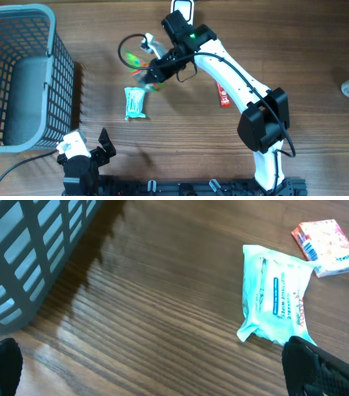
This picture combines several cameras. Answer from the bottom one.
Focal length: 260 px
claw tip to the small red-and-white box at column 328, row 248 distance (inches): 12
